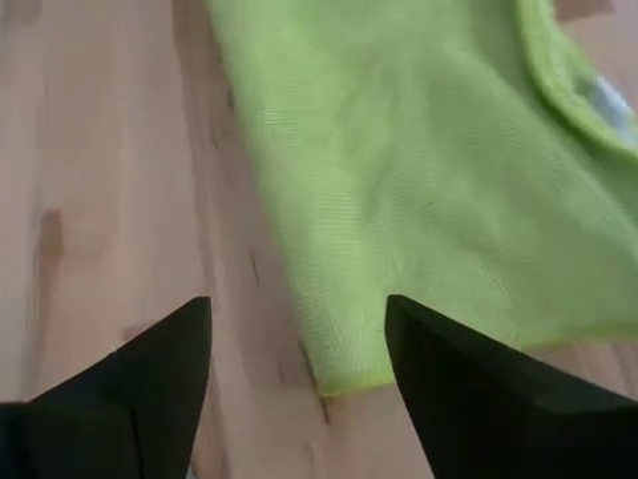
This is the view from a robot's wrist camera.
> The small white tag seen at <608, 101>: how far in front of the fingers, along the direction the hand points?
A: 0.074 metres
B: 0.052 metres
A
> The lime green towel seen at <469, 197>: how far in front of the fingers, along the direction the hand points?
A: 0.116 metres
B: 0.036 metres
C: 0.020 metres
D: 0.064 metres
D
> vertical distance from gripper axis to the lime green towel seen at <469, 197> (tool frame)?
up 0.014 metres
> Which side of the fingers is the lime green towel seen at <469, 197> on, and how far over?
A: right 0.068 metres
B: left 0.068 metres
A
> In the gripper frame, how far must I translate up or down so I'm aligned with the small white tag seen at <608, 101>?
A: down 0.049 metres
B: up 0.049 metres
B
> Is the gripper more to the left than the small white tag seen at <608, 101> is?
A: No
B: Yes
B
